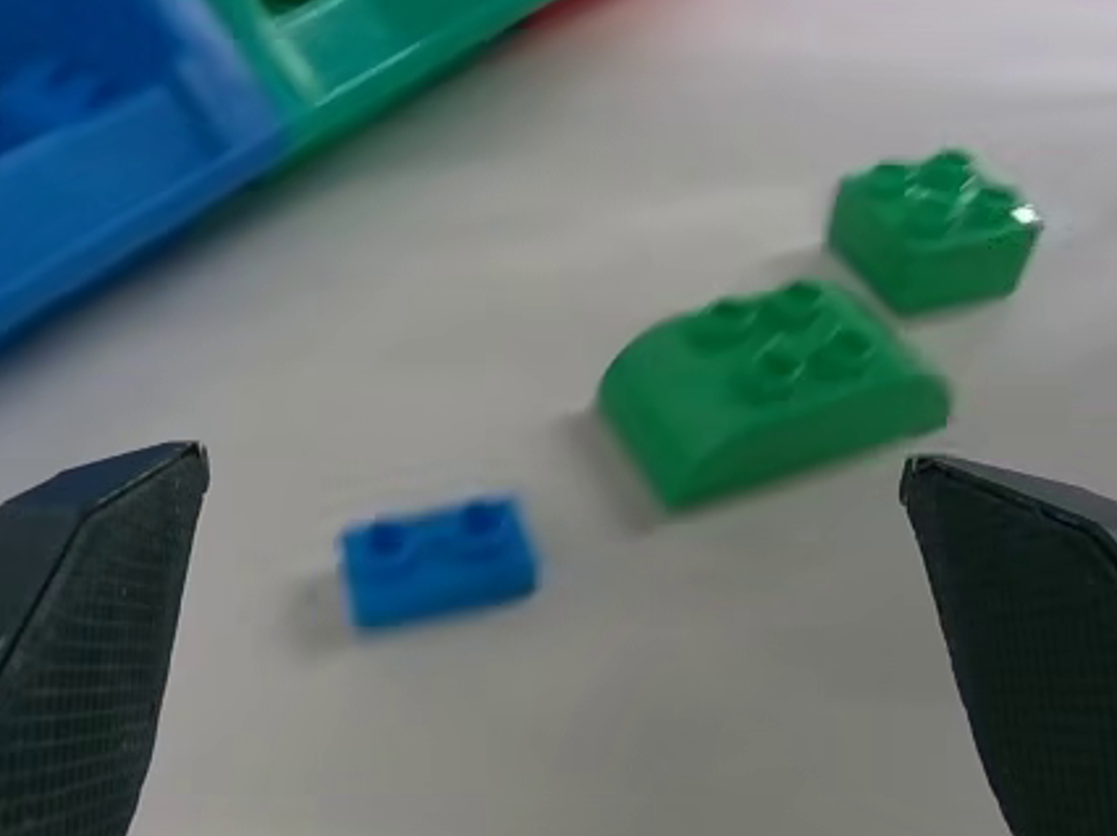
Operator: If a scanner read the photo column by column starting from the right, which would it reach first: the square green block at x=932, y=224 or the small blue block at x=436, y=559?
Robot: the square green block
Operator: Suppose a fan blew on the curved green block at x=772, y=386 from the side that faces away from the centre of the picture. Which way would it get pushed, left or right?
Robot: left
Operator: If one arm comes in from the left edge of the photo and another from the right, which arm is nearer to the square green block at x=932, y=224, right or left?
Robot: right
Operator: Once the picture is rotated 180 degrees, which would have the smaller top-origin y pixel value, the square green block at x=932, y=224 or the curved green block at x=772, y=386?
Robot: the curved green block
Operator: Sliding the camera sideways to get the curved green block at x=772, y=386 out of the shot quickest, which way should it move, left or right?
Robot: left
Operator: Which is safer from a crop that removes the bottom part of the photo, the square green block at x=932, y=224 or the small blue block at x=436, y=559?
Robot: the square green block
